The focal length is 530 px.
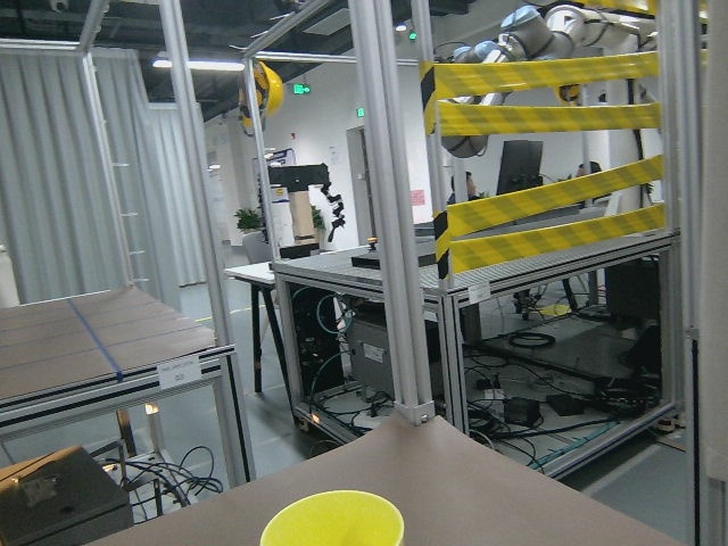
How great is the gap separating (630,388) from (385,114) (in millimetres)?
2220

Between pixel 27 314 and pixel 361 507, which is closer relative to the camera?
pixel 361 507

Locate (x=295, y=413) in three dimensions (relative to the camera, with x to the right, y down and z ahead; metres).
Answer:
(-0.343, 0.690, 2.633)

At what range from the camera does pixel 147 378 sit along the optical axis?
1041 millimetres

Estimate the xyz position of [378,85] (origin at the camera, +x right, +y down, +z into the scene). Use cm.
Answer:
(1.5, -20.1, 55.9)

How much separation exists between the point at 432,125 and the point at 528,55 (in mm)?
697

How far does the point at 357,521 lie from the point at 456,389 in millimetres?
1210

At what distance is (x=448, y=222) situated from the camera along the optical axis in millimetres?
1497

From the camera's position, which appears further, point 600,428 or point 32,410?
point 600,428

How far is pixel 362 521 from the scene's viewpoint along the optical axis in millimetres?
328

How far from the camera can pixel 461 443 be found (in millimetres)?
553

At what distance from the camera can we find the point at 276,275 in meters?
2.460

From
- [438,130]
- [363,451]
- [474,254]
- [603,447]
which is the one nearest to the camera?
[363,451]

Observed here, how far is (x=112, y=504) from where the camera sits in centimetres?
141.8

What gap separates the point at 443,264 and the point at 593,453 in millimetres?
1009

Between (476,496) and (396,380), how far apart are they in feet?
0.565

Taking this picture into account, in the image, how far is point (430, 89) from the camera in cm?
141.6

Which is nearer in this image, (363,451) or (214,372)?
(363,451)

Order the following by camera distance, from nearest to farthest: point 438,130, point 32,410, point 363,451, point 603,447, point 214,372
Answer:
point 363,451
point 32,410
point 214,372
point 438,130
point 603,447

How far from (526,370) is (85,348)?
7.180 feet

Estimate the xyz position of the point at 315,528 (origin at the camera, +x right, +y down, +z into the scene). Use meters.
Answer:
(-0.030, 0.158, 0.329)

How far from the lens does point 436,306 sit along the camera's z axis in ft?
4.992

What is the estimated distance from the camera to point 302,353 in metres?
2.616
